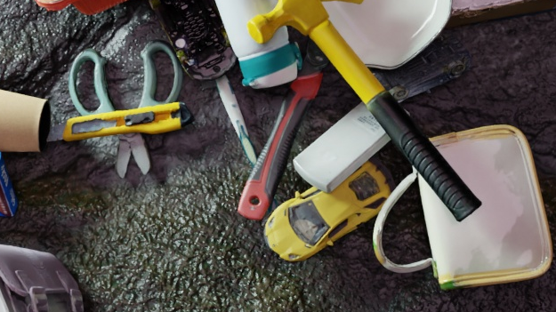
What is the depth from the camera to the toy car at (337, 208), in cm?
88.9
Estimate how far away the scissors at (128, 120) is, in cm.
95.1
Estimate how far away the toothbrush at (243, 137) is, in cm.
93.3
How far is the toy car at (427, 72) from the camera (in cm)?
91.7
